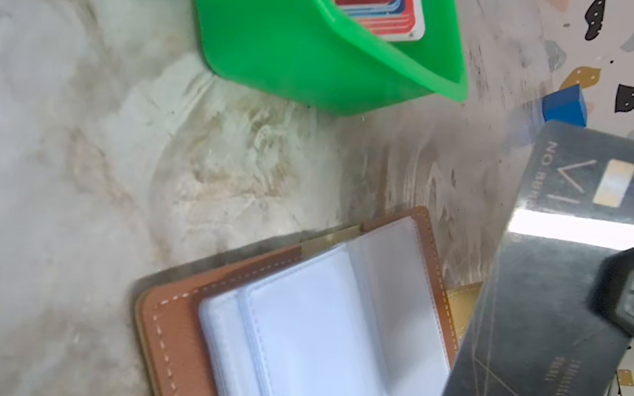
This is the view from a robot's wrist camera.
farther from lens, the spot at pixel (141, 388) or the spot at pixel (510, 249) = the spot at pixel (510, 249)
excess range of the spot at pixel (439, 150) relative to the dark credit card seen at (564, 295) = 125mm
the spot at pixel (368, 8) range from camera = 156mm
